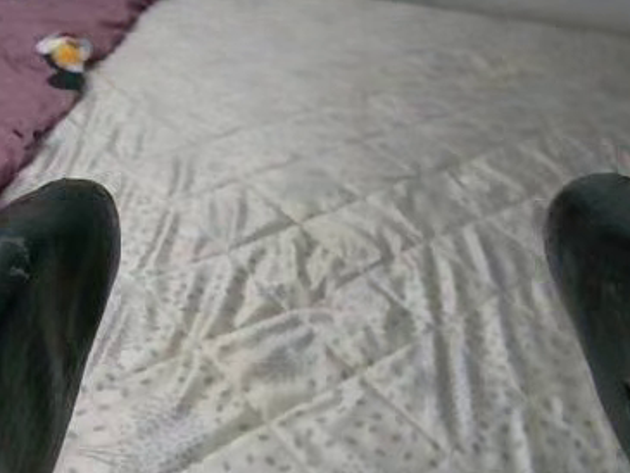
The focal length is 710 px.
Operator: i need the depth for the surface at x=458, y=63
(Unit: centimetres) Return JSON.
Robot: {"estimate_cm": 116.4}
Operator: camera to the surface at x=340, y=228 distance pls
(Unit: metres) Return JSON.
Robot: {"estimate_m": 0.752}
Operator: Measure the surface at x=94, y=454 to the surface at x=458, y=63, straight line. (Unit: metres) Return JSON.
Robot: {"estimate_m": 0.886}
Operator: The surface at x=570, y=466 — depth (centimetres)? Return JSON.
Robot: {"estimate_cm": 55.2}
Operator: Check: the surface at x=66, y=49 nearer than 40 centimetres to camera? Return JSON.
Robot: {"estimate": false}
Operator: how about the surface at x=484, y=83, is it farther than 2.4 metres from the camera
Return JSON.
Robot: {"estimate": false}
